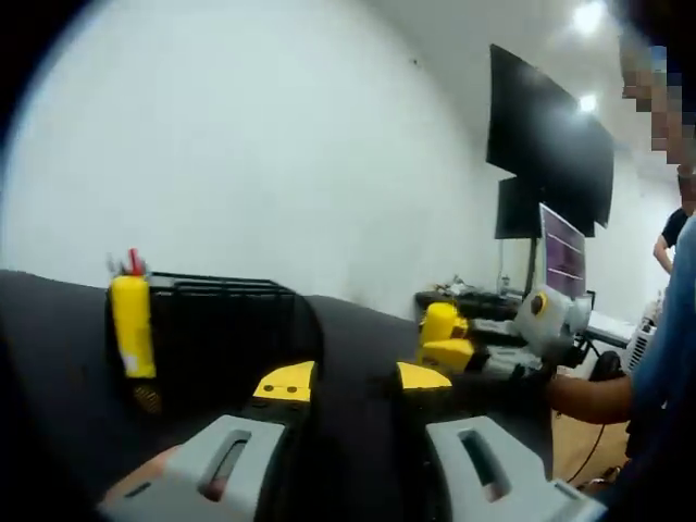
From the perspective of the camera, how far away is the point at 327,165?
742 millimetres

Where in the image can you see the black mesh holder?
(223, 326)

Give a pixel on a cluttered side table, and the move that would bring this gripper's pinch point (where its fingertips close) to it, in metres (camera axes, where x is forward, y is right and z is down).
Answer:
[468, 300], offset (1.013, 0.624, 0.155)

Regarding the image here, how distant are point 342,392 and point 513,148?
0.569m

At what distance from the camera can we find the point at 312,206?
2.377ft

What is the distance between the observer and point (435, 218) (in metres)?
1.310

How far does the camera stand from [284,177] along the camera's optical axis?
2.080 feet

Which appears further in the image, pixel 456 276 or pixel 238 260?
pixel 456 276

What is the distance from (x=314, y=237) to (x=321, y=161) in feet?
0.847

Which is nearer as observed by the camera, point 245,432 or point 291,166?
point 245,432

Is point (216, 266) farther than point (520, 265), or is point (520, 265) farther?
point (520, 265)

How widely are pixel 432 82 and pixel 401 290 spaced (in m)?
1.463

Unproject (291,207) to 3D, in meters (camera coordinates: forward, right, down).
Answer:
(0.670, -0.186, -0.168)

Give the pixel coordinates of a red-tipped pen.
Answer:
(134, 261)

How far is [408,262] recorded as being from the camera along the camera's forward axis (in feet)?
3.788

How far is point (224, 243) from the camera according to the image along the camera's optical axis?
53.4cm

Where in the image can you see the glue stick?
[438, 323]

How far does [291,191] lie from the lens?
2.174ft

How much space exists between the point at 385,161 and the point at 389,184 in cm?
10.5

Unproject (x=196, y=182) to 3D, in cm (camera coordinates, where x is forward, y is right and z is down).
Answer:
(44.6, -38.3, -19.6)

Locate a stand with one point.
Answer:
[532,264]

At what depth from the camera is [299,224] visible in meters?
0.699
